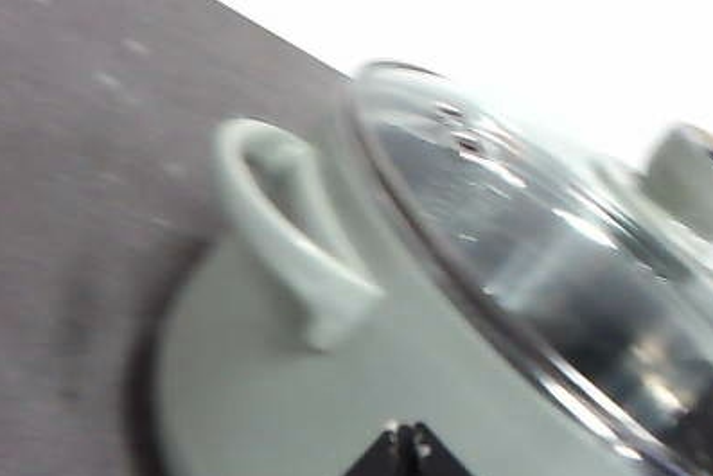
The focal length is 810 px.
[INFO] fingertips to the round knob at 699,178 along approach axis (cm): 14.5
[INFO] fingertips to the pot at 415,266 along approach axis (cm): 7.7
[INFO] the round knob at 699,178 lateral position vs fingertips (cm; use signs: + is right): 9.4
